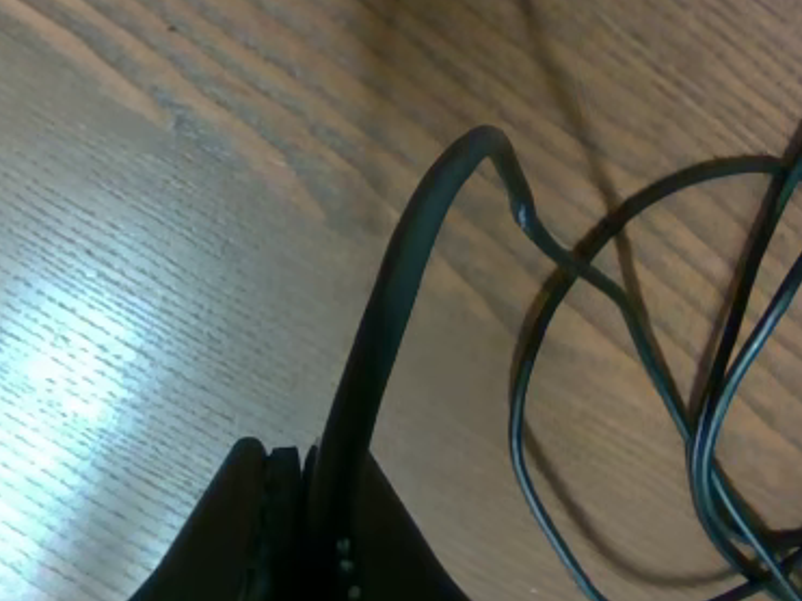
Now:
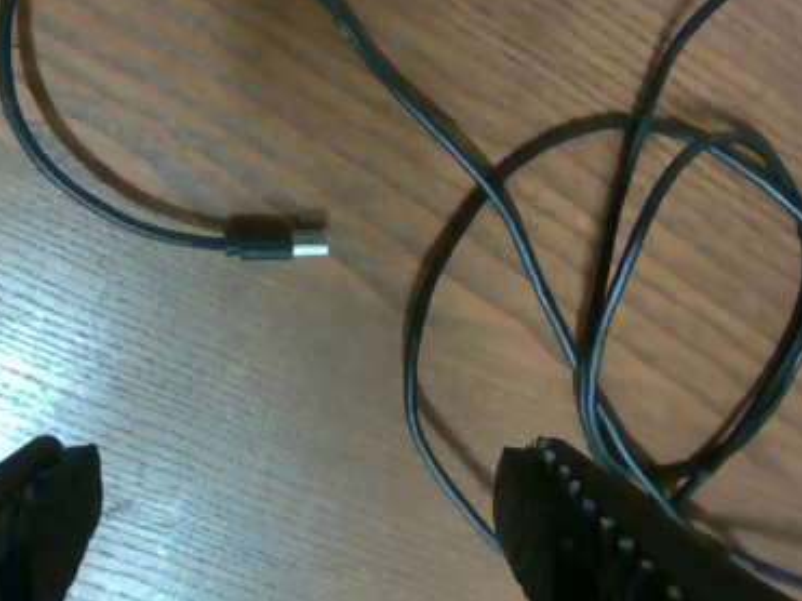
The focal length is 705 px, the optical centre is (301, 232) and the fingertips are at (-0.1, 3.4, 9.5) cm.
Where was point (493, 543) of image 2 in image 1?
[589, 594]
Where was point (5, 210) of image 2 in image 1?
[140, 187]
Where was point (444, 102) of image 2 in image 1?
[585, 127]
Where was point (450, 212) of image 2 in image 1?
[577, 239]
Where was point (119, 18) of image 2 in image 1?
[275, 11]
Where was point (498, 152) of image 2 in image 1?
[635, 183]
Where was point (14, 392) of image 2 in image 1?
[124, 364]
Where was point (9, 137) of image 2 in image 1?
[154, 117]
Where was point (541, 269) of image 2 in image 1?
[665, 309]
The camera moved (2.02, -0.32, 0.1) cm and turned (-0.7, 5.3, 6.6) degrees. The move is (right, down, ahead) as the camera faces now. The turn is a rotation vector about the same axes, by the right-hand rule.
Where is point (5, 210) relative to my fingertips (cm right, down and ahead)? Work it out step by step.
Same point in image 1: (140, 187)
Lens distortion: small
Corrected for the turn = (140, 187) rotated by (0.7, -5.3, -6.6) degrees = (65, 200)
Disparity in x = 65 - 5 = 60 px
Pixels from centre = 65 - 301 = -236 px
Depth = (focal length * move right - pixels from centre * move ahead) / disparity = (705 * 2.02 - (-236) * 0.1) / 60 = (1424.1 - (-23.6)) / 60 = 1447.7 / 60 = 24.1 cm
Right of the camera = (x - centre x) * depth / focal length = (5 - 301) * 24.1 / 705 = -10.1 cm
Down from the camera = (y - centre y) * depth / focal length = (210 - 232) * 24.1 / 705 = -0.8 cm
From the fingertips = (right, down, depth) - fingertips = (-10.1, -0.8, 24.1) - (-0.1, 3.4, 9.5) = (-10.0, -4.2, 14.6) cm
Would closing now pinch that exact spot? no
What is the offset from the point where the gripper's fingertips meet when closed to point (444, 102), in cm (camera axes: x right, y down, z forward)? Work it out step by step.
Same point in image 1: (585, 127)
Lens distortion: small
Corrected for the turn = (585, 127) rotated by (0.7, -5.3, -6.6) degrees = (499, 94)
Disparity in x = 499 - 444 = 55 px
Pixels from centre = 499 - 301 = 198 px
Depth = (focal length * move right - pixels from centre * move ahead) / disparity = (705 * 2.02 - 198 * 0.1) / 55 = (1424.1 - 19.8) / 55 = 1404.3 / 55 = 25.5 cm
Right of the camera = (x - centre x) * depth / focal length = (444 - 301) * 25.5 / 705 = 5.2 cm
Down from the camera = (y - centre y) * depth / focal length = (102 - 232) * 25.5 / 705 = -4.7 cm
From the fingertips = (right, down, depth) - fingertips = (5.2, -4.7, 25.5) - (-0.1, 3.4, 9.5) = (5.3, -8.1, 16.0) cm
Would closing now pinch that exact spot? no
